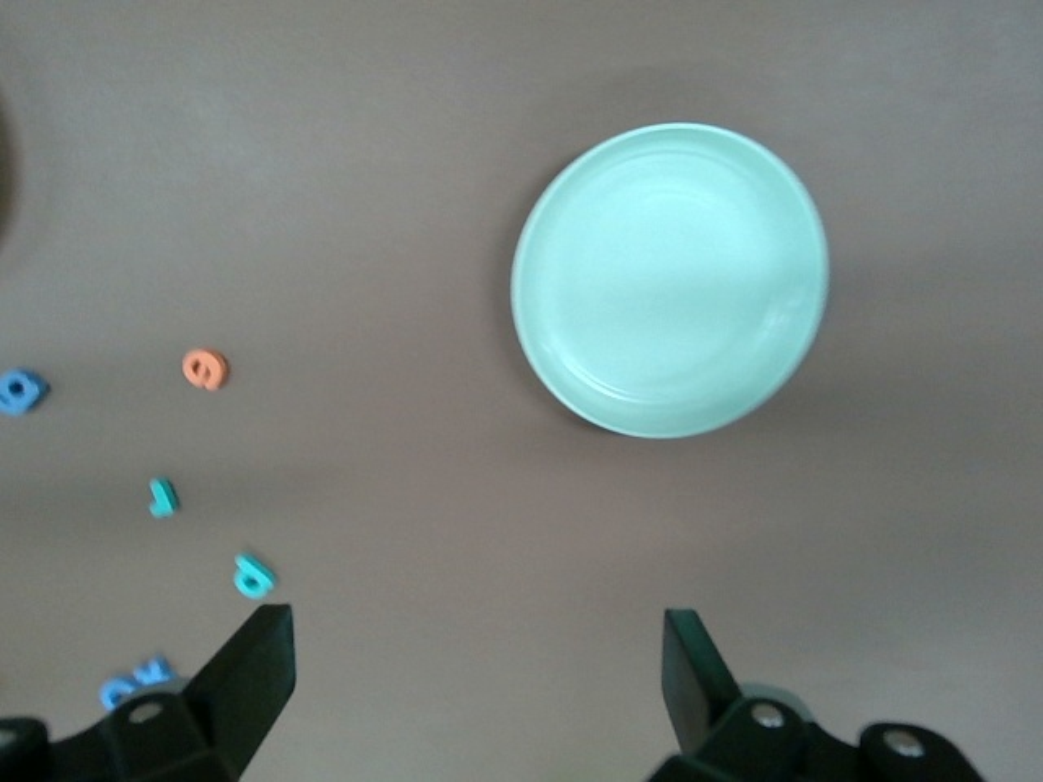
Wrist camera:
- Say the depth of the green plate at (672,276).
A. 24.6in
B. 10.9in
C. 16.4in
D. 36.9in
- C. 16.4in
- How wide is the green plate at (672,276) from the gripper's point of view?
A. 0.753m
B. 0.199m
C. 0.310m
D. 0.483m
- B. 0.199m
